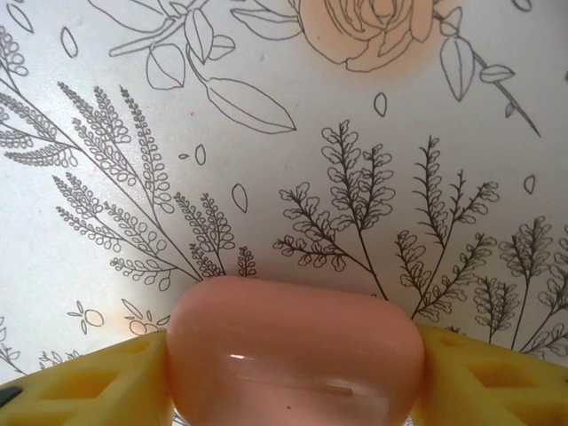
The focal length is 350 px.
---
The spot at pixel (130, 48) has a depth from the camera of 7.1 centimeters.
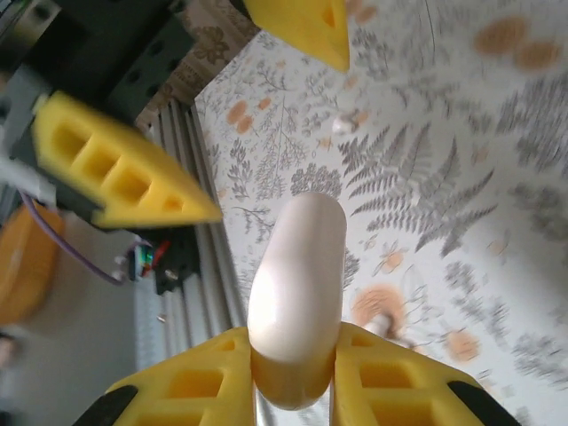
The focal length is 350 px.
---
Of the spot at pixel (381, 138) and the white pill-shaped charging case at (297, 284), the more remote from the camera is the spot at pixel (381, 138).
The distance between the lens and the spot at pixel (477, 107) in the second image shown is 27.4 centimeters.
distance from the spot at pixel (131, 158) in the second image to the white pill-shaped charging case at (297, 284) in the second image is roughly 7.1 centimeters
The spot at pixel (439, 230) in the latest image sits 25.1 centimeters from the camera.
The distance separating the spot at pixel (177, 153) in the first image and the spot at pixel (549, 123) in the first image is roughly 7.9 centimeters.
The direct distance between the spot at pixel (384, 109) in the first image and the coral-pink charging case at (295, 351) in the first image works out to 5.4 centimeters.
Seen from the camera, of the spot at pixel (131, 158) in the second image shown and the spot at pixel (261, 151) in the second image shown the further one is the spot at pixel (261, 151) in the second image shown.
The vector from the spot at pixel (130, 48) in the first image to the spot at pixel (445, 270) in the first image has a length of 8.7 centimeters.
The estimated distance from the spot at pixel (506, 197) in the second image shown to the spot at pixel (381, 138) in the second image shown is 12.2 centimeters.
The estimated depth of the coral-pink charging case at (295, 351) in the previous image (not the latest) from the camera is 7.4 centimeters.
